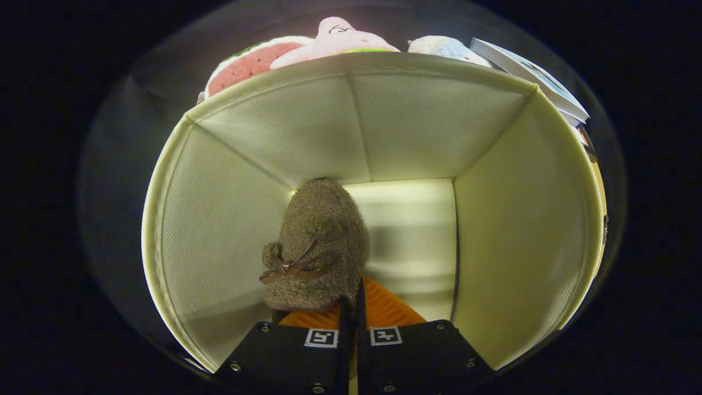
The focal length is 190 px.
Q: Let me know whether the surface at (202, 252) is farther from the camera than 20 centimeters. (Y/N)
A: N
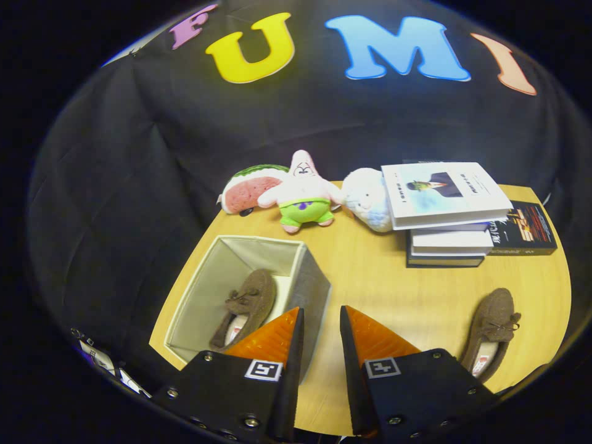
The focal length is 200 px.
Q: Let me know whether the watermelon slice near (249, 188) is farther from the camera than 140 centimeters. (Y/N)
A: N
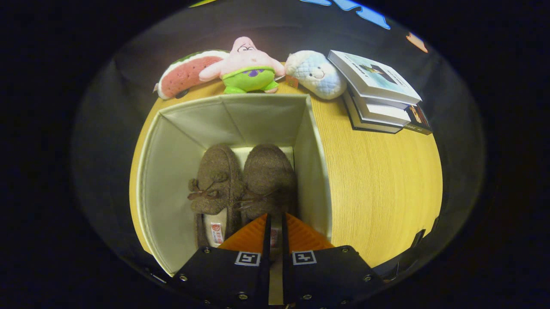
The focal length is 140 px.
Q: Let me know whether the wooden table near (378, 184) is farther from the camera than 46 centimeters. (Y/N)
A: N
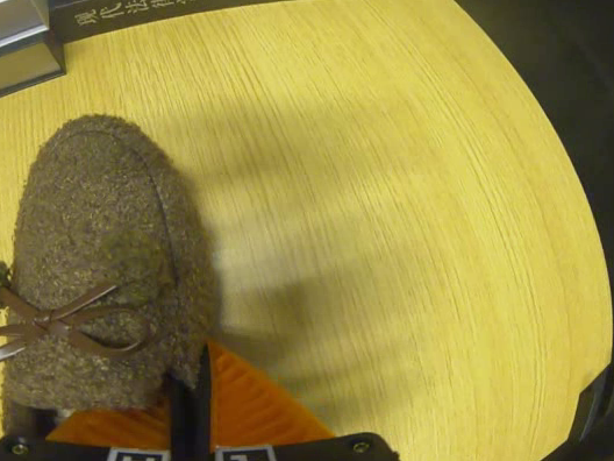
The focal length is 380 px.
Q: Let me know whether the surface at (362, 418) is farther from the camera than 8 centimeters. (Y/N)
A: Y
